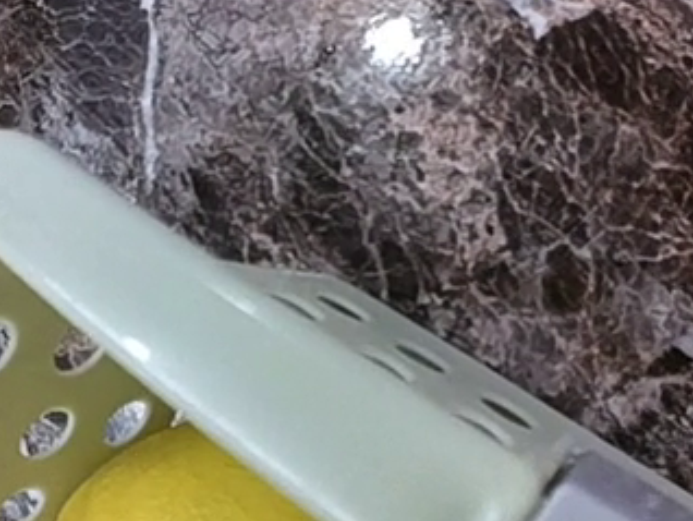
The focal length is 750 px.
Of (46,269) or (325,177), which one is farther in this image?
(325,177)

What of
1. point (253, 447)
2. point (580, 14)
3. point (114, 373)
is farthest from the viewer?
point (580, 14)

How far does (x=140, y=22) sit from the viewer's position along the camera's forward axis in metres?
0.160

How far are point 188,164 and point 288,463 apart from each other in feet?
0.379

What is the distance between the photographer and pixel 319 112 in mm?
139

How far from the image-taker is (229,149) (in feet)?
0.485

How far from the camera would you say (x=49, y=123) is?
173 mm

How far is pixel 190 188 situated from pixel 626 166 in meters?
0.086

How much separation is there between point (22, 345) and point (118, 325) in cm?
3.4

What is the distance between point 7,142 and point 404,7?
0.090 m

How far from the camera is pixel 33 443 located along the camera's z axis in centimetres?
9.2

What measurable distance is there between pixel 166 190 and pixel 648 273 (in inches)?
3.84

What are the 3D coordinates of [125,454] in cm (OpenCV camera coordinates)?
(-3.1, 2.7, 9.9)

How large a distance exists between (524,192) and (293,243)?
4.5 cm

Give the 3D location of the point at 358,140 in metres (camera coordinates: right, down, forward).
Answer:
(0.002, -0.022, 0.136)

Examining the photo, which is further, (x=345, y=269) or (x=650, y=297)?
(x=345, y=269)

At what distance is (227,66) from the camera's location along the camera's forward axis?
0.488ft

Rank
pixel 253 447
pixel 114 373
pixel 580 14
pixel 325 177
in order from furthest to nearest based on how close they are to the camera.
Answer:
1. pixel 325 177
2. pixel 580 14
3. pixel 114 373
4. pixel 253 447

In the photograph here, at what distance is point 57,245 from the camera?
5.5 centimetres

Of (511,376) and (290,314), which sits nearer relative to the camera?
(290,314)

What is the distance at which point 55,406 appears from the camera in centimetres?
8.9

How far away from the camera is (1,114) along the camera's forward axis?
0.597 feet

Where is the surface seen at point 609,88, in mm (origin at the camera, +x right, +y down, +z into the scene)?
(43, -28, 116)
